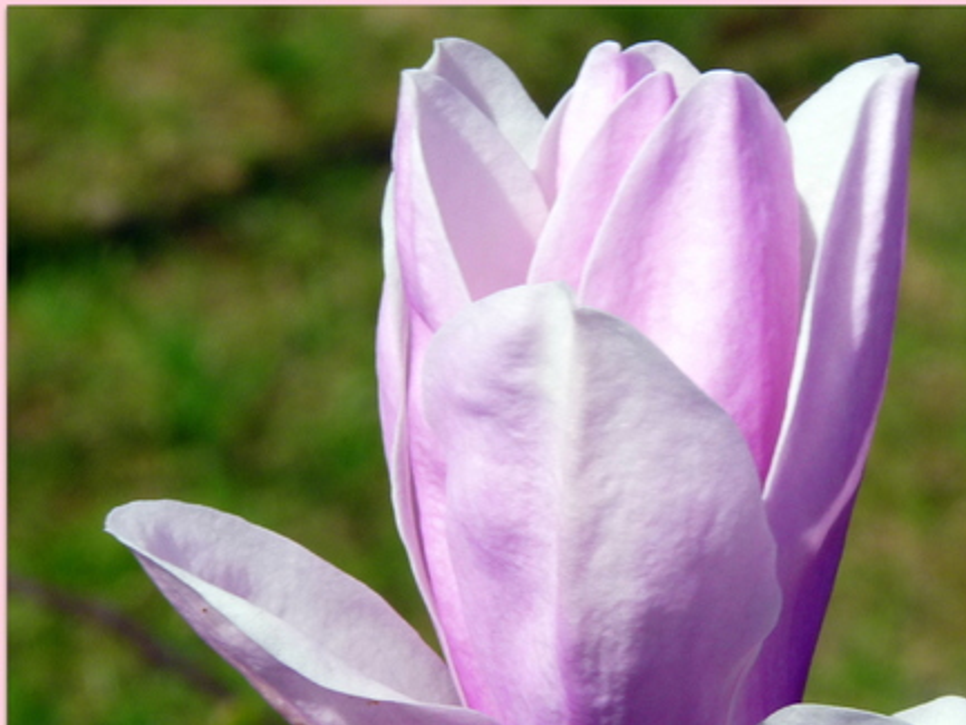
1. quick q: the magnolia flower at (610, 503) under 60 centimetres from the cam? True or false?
True
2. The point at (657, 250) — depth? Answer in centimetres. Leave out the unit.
26.0
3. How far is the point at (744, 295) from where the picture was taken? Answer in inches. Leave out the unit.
10.2
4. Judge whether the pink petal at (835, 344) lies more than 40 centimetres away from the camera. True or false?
False
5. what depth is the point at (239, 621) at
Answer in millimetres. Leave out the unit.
257
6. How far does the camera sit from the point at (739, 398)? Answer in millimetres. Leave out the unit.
262
